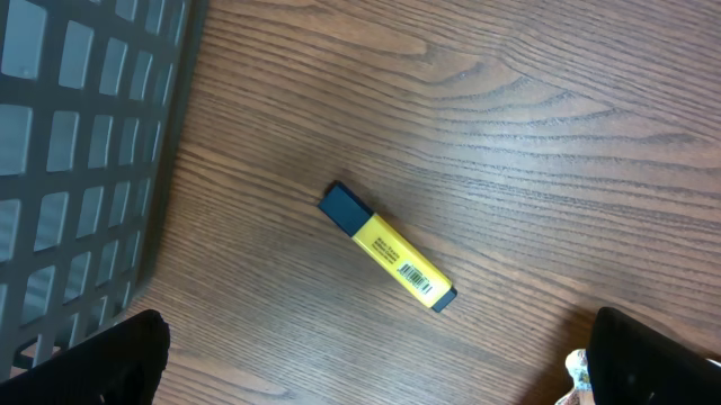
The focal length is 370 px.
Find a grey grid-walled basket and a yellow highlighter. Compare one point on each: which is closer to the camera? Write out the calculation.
Grey grid-walled basket: pixel (98, 54), depth ≈ 15.5 cm
Yellow highlighter: pixel (354, 217), depth ≈ 25.1 cm
Compare the depths: 15.5 < 25.1
Answer: grey grid-walled basket
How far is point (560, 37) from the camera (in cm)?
23.9
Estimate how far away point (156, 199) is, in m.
0.255
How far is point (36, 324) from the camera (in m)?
0.165
